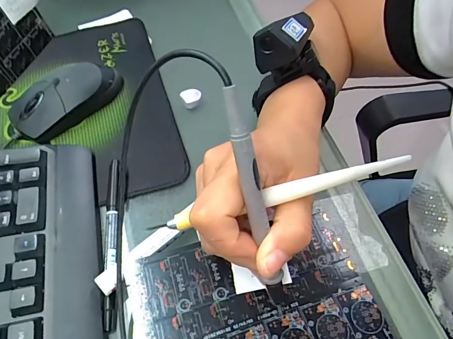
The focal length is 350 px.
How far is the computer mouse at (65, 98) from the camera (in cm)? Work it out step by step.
Endpoints: (17, 137), (117, 71)
Physical size ≈ 11.7 cm
Size in the image = √((117 - 17)² + (137 - 71)²) = 120 px
Distance from the camera = focal length · physical size / size in the image = 350 · 11.7 / 120 = 34.1 cm
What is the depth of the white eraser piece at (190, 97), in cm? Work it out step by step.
Endpoints: (179, 96), (201, 96)
Physical size ≈ 2.3 cm
Size in the image = 201 - 179 = 22 px
Distance from the camera = focal length · physical size / size in the image = 350 · 2.3 / 22 = 36.6 cm
